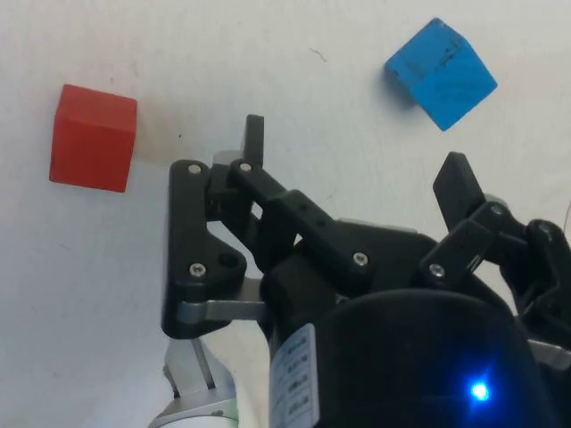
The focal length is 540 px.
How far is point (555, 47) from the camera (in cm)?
43.6
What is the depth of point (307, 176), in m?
0.461
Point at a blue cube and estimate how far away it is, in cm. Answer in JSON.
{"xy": [440, 73], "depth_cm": 37.1}
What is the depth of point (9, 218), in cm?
42.8
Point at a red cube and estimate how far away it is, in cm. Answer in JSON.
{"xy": [93, 137], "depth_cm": 35.0}
